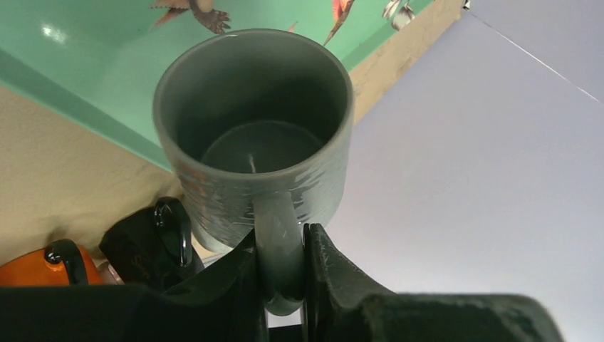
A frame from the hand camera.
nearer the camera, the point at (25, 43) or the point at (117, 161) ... The point at (25, 43)
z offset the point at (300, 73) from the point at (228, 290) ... 10 cm
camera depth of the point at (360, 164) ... 71 cm
